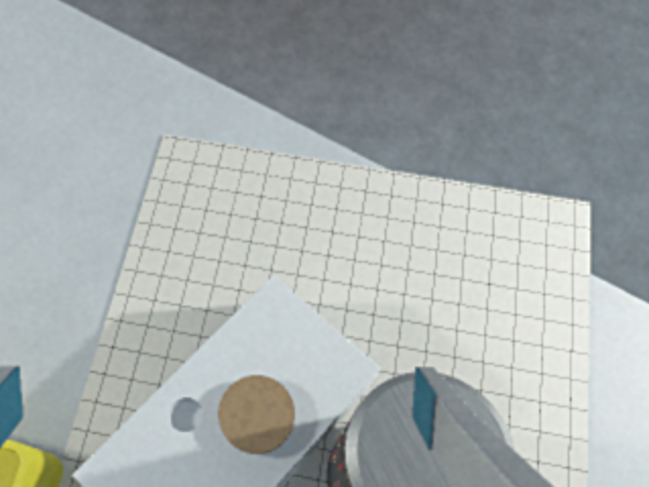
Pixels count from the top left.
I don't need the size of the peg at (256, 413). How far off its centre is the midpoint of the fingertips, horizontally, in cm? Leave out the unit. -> 2
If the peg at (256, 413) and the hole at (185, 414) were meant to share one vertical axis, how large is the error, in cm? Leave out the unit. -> 4
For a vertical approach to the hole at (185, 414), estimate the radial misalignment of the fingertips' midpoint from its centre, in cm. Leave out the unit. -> 4
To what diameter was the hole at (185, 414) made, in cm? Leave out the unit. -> 2
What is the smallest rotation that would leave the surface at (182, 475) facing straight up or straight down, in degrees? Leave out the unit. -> 0
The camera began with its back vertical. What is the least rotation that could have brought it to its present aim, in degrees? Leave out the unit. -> 65
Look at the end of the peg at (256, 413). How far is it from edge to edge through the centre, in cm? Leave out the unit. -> 4
